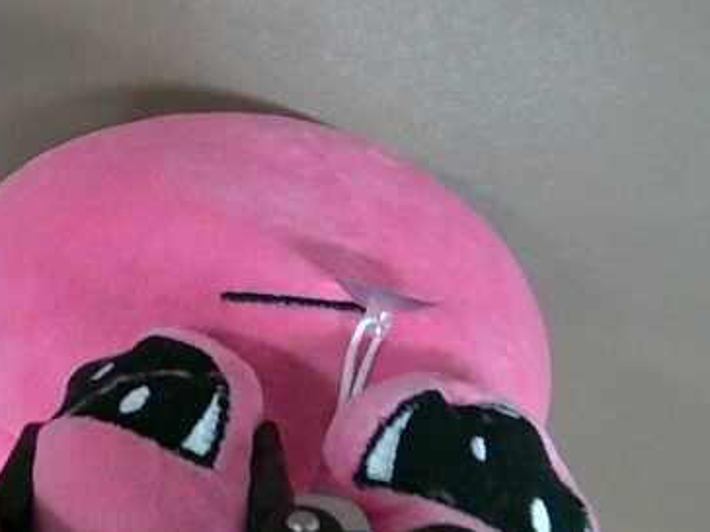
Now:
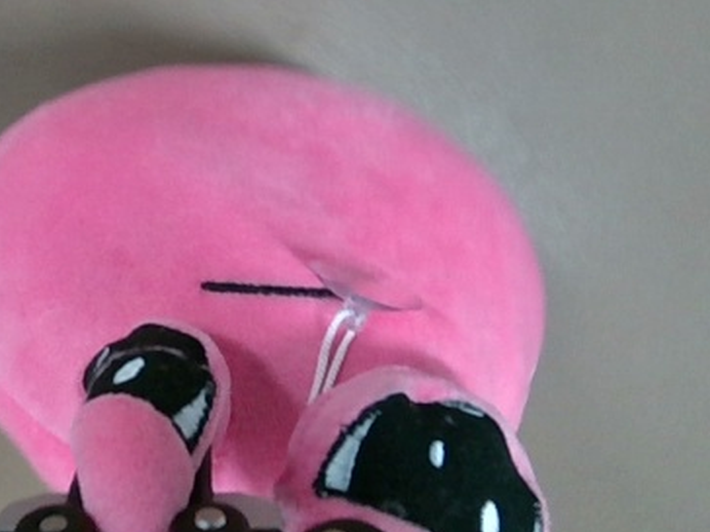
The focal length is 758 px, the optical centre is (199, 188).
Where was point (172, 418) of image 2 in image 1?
moved
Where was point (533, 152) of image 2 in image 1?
out of view
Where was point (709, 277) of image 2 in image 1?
out of view
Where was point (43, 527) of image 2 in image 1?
on the gripper
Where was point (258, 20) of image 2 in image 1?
out of view
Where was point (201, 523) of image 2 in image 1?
on the gripper
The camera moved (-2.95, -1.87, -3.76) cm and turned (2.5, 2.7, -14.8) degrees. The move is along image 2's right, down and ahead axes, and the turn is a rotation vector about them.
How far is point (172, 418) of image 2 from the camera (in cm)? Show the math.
Same point in image 1: it moved, so can't triangulate
Depth by eye ≈ 13.8 cm
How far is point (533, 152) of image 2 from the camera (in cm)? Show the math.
Same point in image 1: out of view, so can't triangulate
Depth by eye ≈ 31.5 cm
